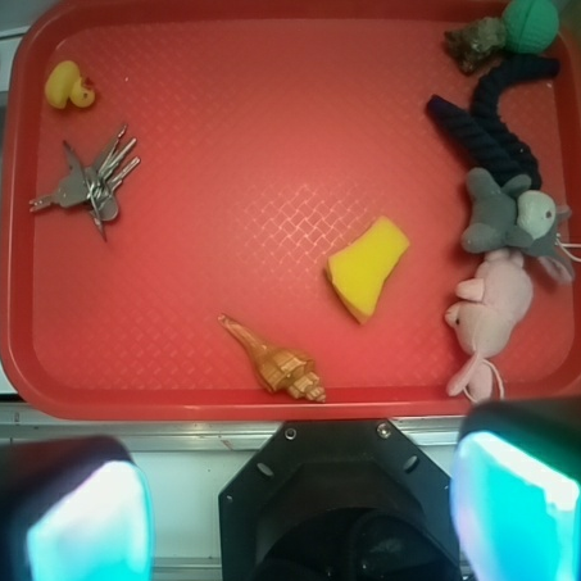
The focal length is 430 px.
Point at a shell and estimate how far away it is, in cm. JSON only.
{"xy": [276, 361], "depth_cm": 26.7}
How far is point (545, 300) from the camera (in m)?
0.287
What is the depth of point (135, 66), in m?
0.289
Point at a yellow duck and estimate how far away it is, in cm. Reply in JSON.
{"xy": [69, 89], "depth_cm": 28.0}
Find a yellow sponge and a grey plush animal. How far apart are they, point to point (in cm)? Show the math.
Yellow sponge: pixel (367, 267), depth ≈ 27.6 cm
Grey plush animal: pixel (507, 213), depth ≈ 26.7 cm
Gap in the image plane ≈ 9.5 cm
Depth gap = 27.6 - 26.7 = 0.9 cm
Straight-line distance = sqrt(gap in the image plane^2 + depth gap^2) = sqrt(9.5^2 + 0.9^2) = 9.5 cm
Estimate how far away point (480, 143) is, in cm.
27.4
